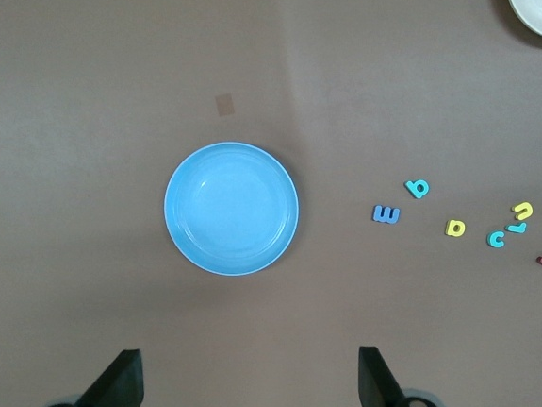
If you stretched a string from the point at (459, 180) straight to the blue plate near (233, 208), how long would it be (cm)? Digits only. 34.3
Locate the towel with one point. towel not found
